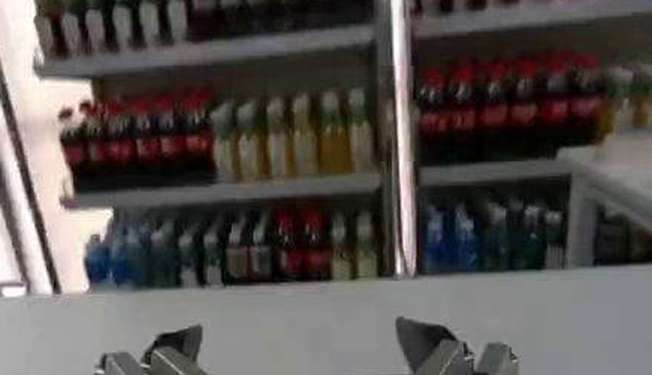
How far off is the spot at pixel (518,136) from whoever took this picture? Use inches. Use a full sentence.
Looking through the camera, the spot at pixel (518,136) is about 49.0 in away.

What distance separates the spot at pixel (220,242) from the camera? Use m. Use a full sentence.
The spot at pixel (220,242) is at a depth of 1.340 m.

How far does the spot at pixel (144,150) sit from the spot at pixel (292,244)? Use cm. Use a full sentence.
distance from the spot at pixel (292,244) to the spot at pixel (144,150) is roughly 46.3 cm

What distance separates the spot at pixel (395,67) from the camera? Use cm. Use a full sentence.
Relative to the camera, the spot at pixel (395,67) sits at a depth of 110.0 cm.

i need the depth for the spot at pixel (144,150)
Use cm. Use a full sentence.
The distance from the camera to the spot at pixel (144,150) is 128.6 cm.

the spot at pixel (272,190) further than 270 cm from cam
no

